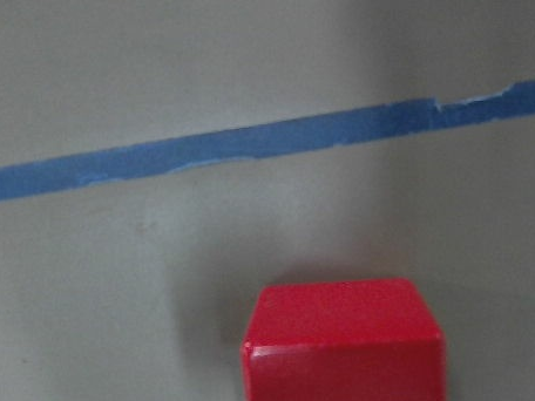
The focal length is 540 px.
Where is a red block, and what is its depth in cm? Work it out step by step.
Position in the image: (344, 357)
Edge pixels: (248, 400), (443, 390)
Apparent size = √((443 - 248)² + (400 - 390)²) = 195 px
Physical size ≈ 4.8 cm
Depth = focal length × physical size / apparent size = 540 × 4.8 / 195 = 13.3 cm
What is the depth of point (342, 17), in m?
0.158
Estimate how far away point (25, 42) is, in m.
0.160
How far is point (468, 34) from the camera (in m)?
0.159
